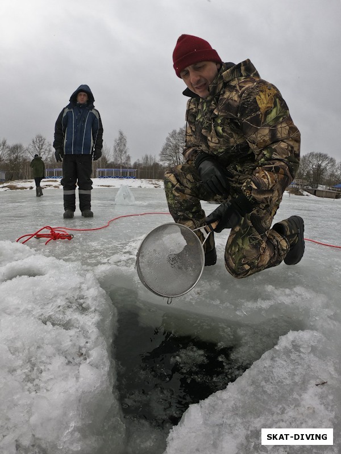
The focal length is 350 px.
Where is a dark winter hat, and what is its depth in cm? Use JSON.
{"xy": [192, 53], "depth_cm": 192.1}
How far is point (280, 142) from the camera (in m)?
1.789
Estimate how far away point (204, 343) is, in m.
1.491
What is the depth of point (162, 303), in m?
1.774
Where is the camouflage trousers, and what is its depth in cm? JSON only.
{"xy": [241, 239], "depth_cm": 192.2}
